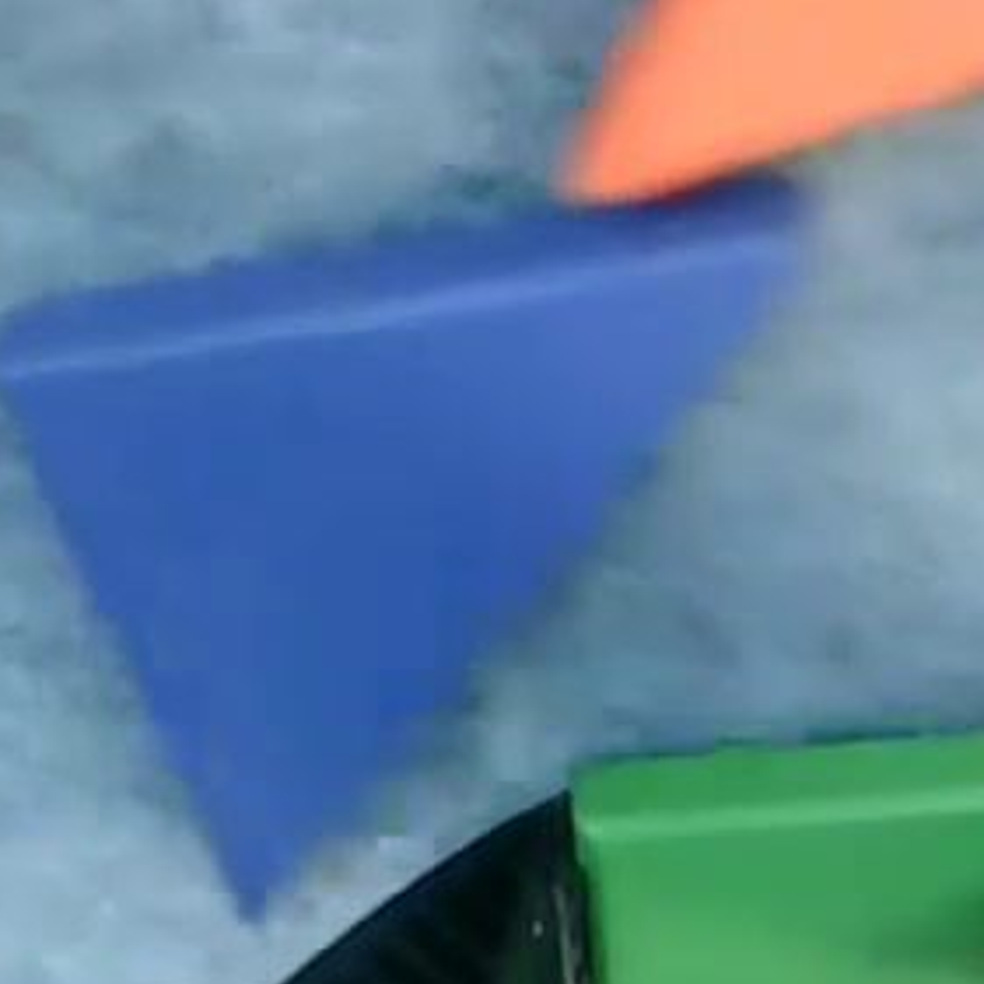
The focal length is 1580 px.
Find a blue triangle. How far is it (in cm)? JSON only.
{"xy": [320, 463], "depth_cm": 9.2}
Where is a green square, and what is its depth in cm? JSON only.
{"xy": [828, 919], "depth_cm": 11.6}
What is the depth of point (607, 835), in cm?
11.1
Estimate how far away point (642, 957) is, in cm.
11.8
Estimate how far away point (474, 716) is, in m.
0.12
